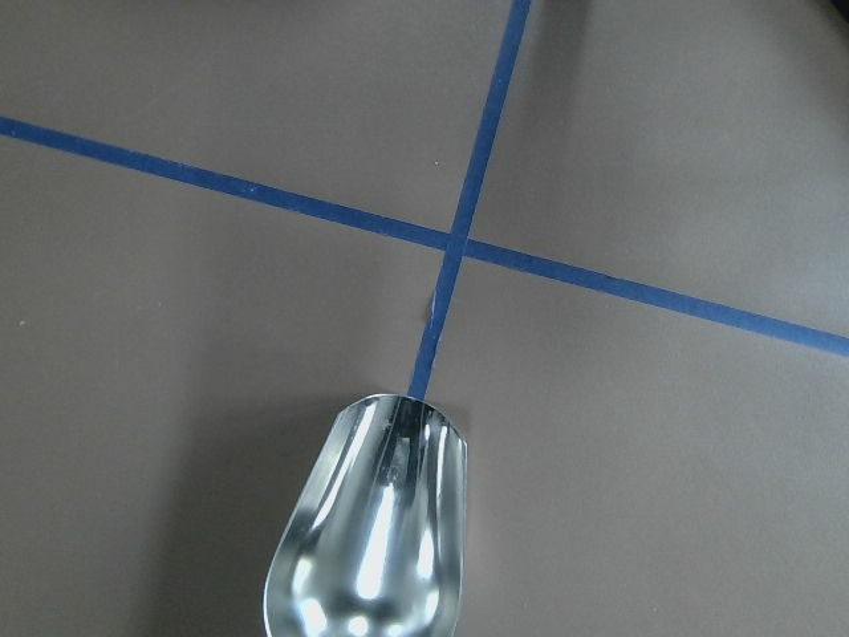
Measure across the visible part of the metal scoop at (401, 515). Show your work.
Real size ≈ 9.1 cm
Edge pixels: (292, 515), (464, 515)
Size in the image = 464 − 292 = 172 px
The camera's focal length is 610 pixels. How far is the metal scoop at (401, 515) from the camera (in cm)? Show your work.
Distance = focal length × real size / size in the image = 610 × 9.1 / 172 = 32.3 cm
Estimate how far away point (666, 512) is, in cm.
34.3
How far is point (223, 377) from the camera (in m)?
0.343
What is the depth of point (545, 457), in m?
0.343
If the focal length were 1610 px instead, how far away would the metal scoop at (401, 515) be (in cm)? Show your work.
Distance = focal length × real size / size in the image = 1610 × 9.1 / 172 = 85.2 cm
